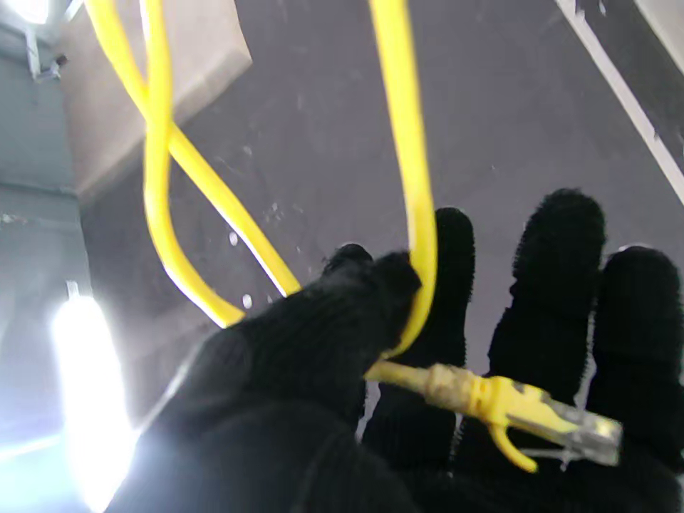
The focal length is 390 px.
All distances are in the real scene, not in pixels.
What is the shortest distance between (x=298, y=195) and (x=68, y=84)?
88.7cm

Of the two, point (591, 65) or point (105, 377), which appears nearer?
point (591, 65)

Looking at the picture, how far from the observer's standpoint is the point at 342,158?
0.587m

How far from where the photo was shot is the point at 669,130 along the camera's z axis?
36.1cm

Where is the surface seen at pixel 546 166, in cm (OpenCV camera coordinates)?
(23.3, -10.3, 42.4)

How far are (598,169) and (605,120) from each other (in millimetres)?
54

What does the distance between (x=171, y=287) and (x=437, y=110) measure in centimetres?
59.4

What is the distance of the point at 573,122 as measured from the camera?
41.2 cm

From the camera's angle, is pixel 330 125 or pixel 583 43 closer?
pixel 583 43

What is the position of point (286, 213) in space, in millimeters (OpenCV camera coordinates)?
(-88, -70, 642)

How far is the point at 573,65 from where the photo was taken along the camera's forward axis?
1.370 ft

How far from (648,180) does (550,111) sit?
0.129m

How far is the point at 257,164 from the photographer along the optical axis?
68.5 cm

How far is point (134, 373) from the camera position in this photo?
0.834 metres

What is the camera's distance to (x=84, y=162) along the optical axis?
1.018 m

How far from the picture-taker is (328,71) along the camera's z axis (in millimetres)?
615

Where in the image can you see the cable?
[415, 235]

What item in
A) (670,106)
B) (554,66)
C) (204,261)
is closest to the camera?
(670,106)
